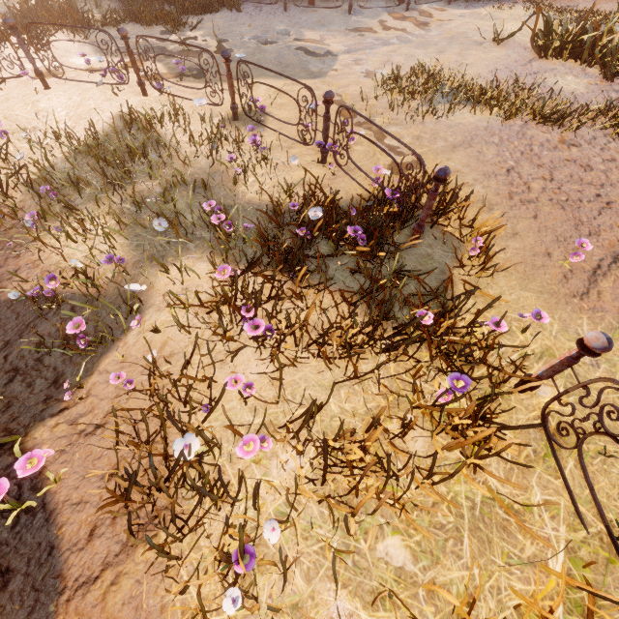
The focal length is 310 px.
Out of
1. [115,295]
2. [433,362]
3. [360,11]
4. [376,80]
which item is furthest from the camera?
[360,11]

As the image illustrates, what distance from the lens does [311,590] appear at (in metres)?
1.74

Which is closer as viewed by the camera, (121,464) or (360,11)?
(121,464)

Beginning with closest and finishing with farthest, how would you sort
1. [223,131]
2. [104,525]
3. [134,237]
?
[104,525], [134,237], [223,131]

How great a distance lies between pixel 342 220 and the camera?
369cm

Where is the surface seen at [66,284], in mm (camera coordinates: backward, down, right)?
(-3717, -296, -2921)

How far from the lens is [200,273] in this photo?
12.1ft

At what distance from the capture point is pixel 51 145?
498 cm

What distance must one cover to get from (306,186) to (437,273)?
221 centimetres

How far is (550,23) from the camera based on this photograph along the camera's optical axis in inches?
296

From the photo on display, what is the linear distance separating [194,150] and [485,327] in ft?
16.1

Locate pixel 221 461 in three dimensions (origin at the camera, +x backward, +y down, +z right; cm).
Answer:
(-235, 115, -67)

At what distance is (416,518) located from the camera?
2045 mm

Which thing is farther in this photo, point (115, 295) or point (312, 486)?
point (115, 295)

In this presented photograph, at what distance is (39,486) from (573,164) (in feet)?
25.2

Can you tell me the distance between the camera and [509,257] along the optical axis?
373 cm

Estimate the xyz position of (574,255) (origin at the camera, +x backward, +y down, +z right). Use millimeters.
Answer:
(-3422, -593, 2935)

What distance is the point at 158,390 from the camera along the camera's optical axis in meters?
2.74

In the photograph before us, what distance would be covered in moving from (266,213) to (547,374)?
3137 millimetres

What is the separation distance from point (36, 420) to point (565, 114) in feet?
28.7

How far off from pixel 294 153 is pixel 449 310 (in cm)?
353

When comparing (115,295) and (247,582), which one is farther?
(115,295)

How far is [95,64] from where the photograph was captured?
22.3 ft
